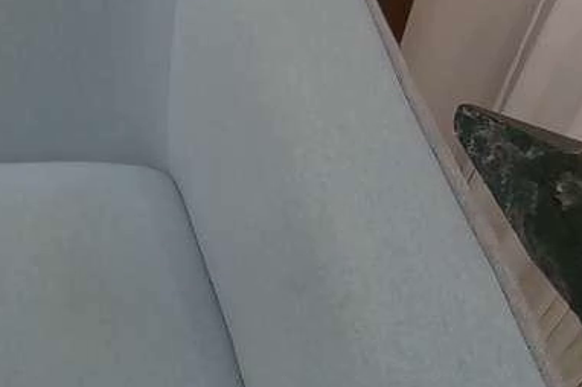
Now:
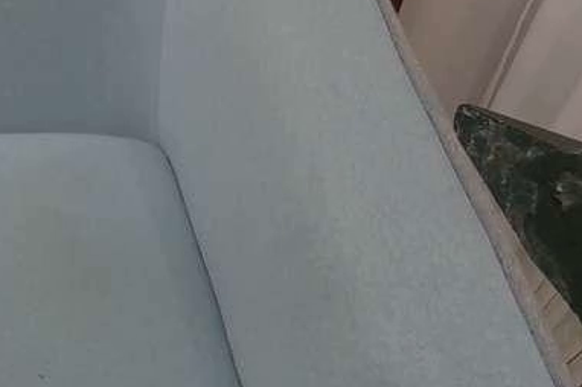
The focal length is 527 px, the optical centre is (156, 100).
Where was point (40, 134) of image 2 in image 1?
[50, 162]
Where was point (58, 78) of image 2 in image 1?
[68, 107]
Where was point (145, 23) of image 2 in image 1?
[153, 53]
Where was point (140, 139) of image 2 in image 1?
[149, 165]
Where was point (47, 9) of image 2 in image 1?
[58, 41]
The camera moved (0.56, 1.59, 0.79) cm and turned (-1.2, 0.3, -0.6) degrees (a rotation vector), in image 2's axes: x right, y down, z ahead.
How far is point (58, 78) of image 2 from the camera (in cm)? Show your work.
Same point in image 1: (68, 107)
Lens distortion: small
Corrected for the turn = (68, 107) rotated by (1.2, -0.3, 0.6) degrees = (65, 95)
Disparity in y = 95 − 78 = 17 px
Pixels from centre = 95 − 100 = -5 px
Depth = (focal length × move down − pixels from centre × move ahead) ÷ disparity = (527 × 1.59 − (-5) × 0.79) ÷ 17 = (837.93 − (-3.95)) ÷ 17 = 841.88 ÷ 17 = 49.5 cm
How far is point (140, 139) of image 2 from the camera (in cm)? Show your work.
Same point in image 1: (149, 165)
Lens distortion: small
Corrected for the turn = (149, 165) rotated by (1.2, -0.3, 0.6) degrees = (146, 154)
Disparity in y = 154 − 139 = 15 px
Pixels from centre = 154 − 100 = 54 px
Depth = (focal length × move down − pixels from centre × move ahead) ÷ disparity = (527 × 1.59 − 54 × 0.79) ÷ 15 = (837.93 − 42.66) ÷ 15 = 795.27 ÷ 15 = 53.0 cm
